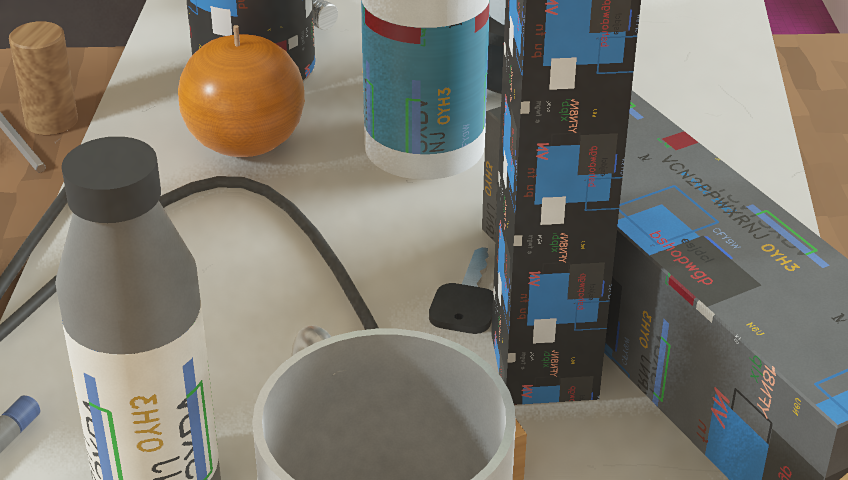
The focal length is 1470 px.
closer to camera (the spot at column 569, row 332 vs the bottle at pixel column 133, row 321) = The bottle at pixel column 133, row 321.
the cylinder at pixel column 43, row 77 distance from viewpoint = 73.5 cm.
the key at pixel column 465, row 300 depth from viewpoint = 64.4 cm.
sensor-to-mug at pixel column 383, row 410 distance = 51.5 cm.
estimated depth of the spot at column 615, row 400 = 59.9 cm.
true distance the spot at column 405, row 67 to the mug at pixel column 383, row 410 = 22.1 cm.
